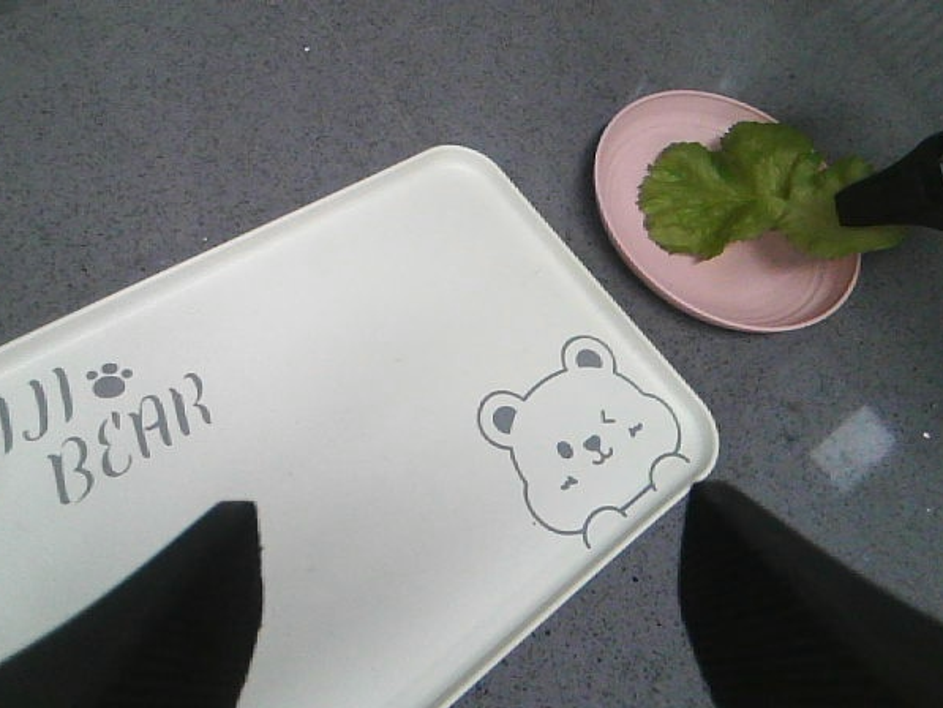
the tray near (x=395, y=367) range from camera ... 17.4 inches
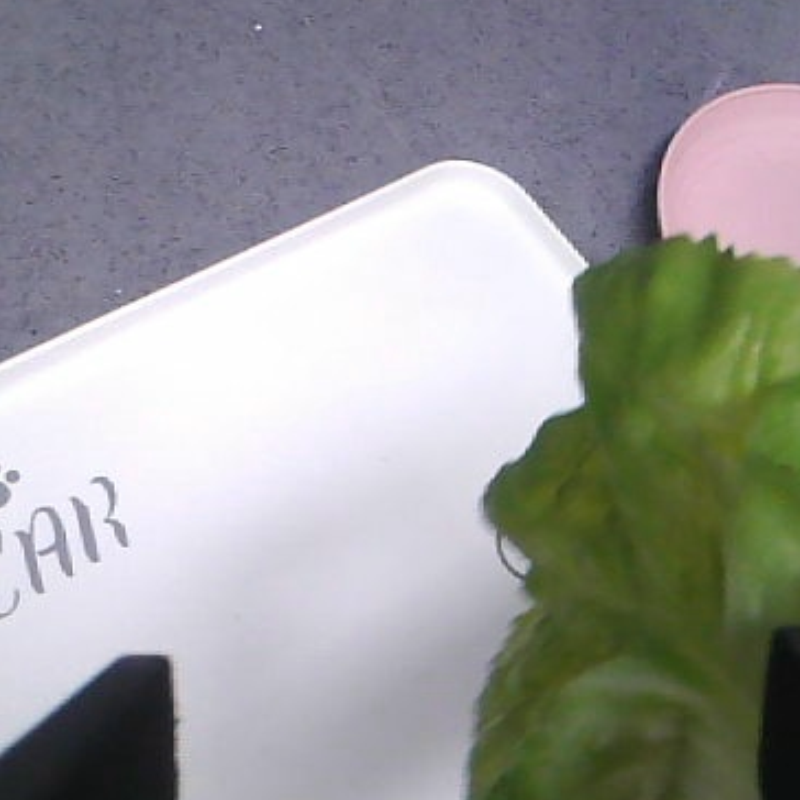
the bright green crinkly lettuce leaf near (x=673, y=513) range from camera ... 5.4 inches
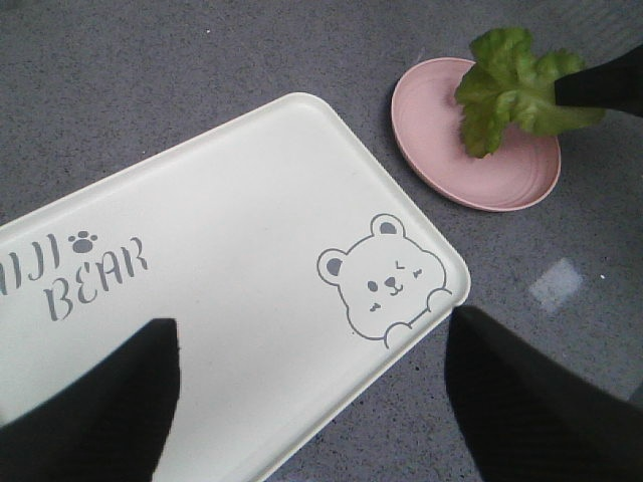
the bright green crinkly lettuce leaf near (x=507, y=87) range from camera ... 18.1 inches
